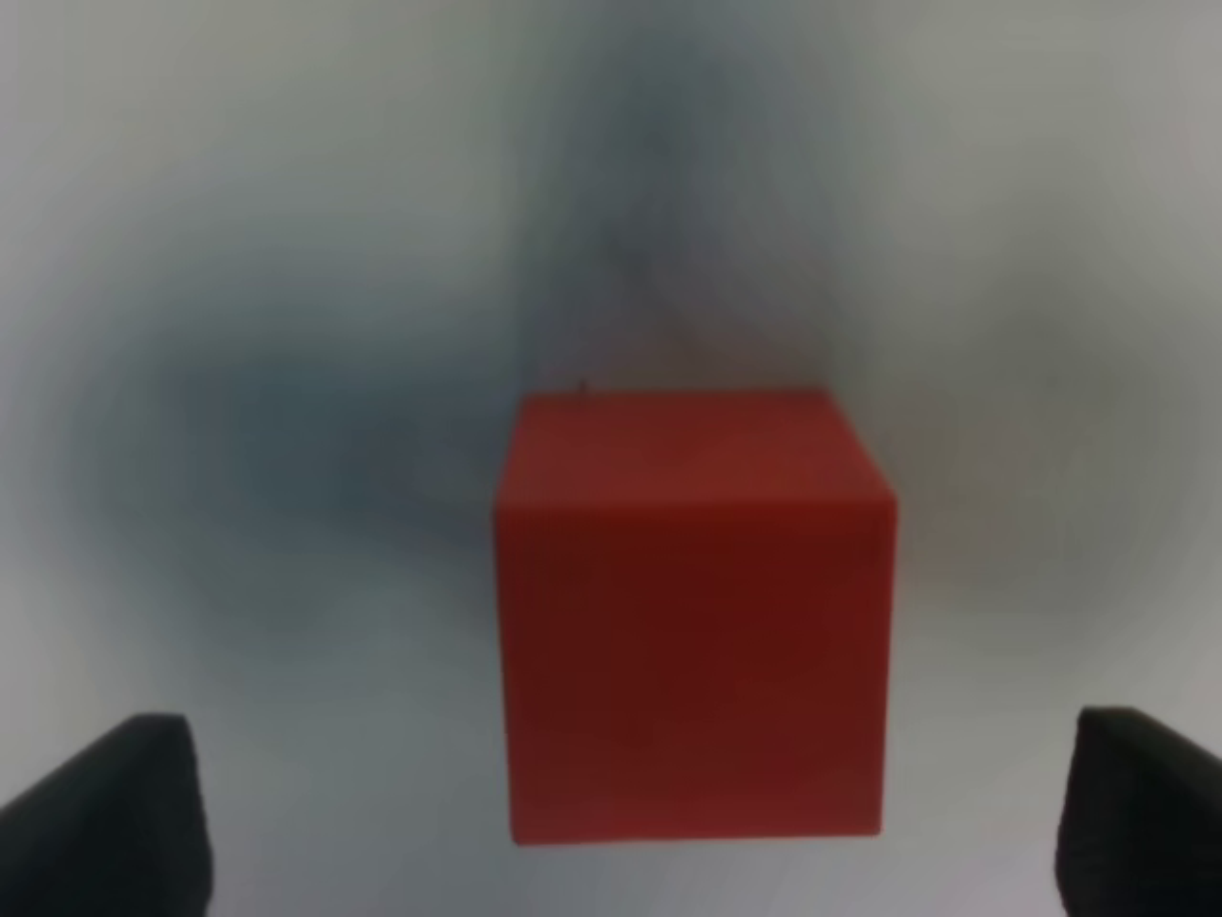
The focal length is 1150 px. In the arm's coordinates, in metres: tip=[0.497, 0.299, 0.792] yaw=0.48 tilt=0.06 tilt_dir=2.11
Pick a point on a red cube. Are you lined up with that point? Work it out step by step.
Red cube: pixel (690, 612)
Where the gripper would land: (649, 668)
Gap right in the picture ≈ 0.005 m
Gap up in the picture ≈ 0.008 m
Picture right, in the arm's axes = (cos(yaw), sin(yaw)) = (cos(0.48), sin(0.48)) = (0.887, 0.462)
Picture up, in the arm's axes = (-sin(yaw), cos(yaw)) = (-0.462, 0.887)
Move = gap right · picture right + gap up · picture up = 0.005 · (0.887, 0.462) + 0.008 · (-0.462, 0.887) = (0.001, 0.009) m
New position = tip + move = (0.497, 0.299) + (0.001, 0.009) = (0.498, 0.308) m
Length of the move = √(0.001² + 0.009²) = 0.009 m
Lined up (within 0.02 m)? 0.009 < 0.02, so yes
